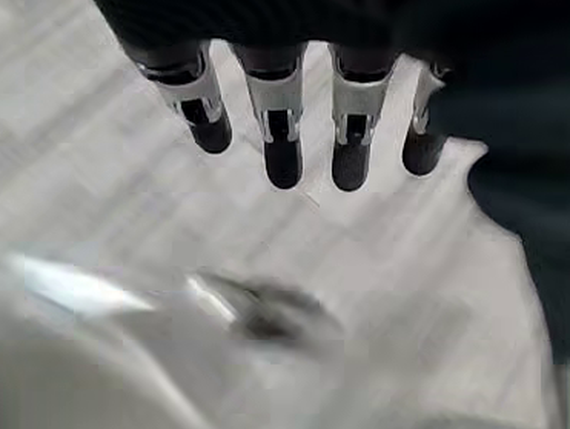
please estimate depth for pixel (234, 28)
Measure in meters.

0.075

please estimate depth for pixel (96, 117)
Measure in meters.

0.581

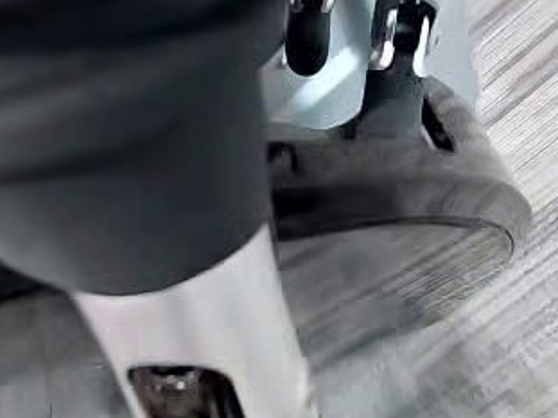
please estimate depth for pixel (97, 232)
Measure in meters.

0.080

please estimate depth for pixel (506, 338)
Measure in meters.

0.566

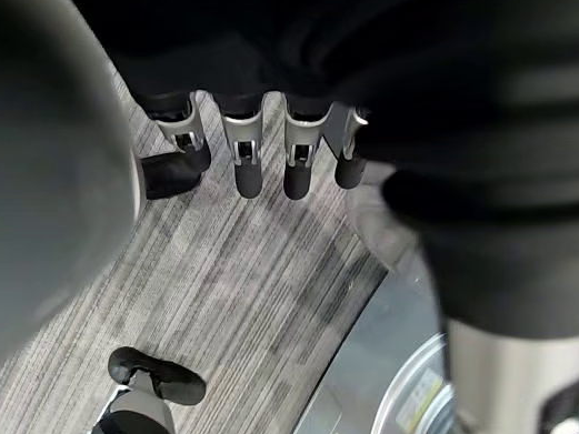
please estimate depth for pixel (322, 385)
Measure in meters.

0.651

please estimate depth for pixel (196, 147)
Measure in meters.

0.147

